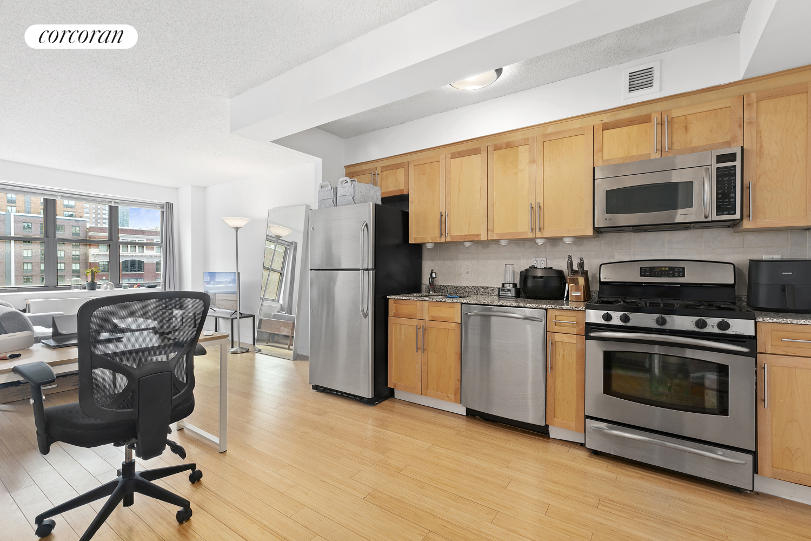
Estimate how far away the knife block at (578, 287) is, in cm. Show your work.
Endpoints: (578, 270), (578, 301)
Actual size ≈ 23.6 cm
Size in pixels = 301 − 270 = 31 px
Focal length ≈ 370 px
Distance from the camera = focal length × actual size / size in pixels = 370 × 23.6 / 31 = 281.7 cm
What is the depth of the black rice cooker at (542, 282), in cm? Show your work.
Endpoints: (518, 282), (566, 282)
Actual size ≈ 39.7 cm
Size in pixels = 566 − 518 = 48 px
Distance from the camera = focal length × actual size / size in pixels = 370 × 39.7 / 48 = 306.0 cm
